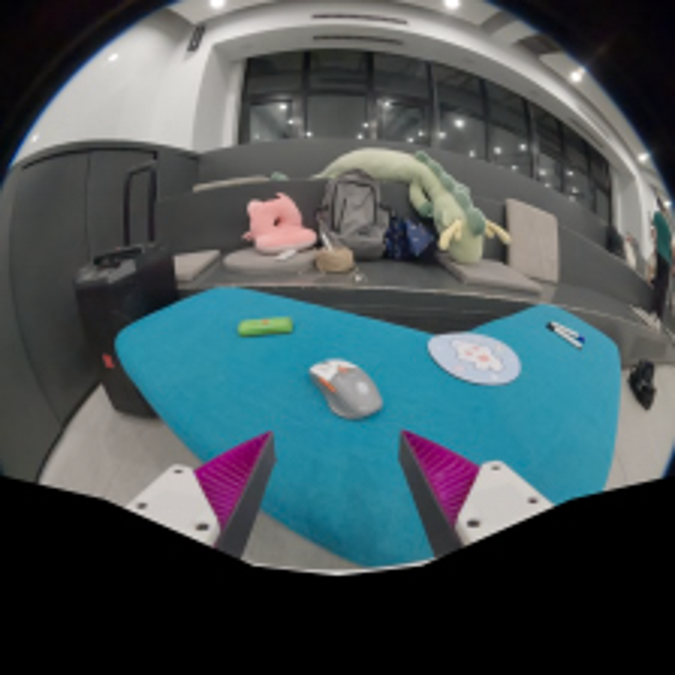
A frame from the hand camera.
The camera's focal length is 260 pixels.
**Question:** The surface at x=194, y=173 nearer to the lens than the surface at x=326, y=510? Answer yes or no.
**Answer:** No.

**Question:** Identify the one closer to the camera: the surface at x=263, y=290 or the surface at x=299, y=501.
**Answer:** The surface at x=299, y=501.

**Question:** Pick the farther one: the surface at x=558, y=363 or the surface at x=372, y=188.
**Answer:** The surface at x=372, y=188.

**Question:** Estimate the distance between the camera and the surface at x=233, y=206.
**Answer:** 120.6 centimeters.

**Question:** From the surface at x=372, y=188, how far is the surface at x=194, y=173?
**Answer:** 139.4 centimeters.

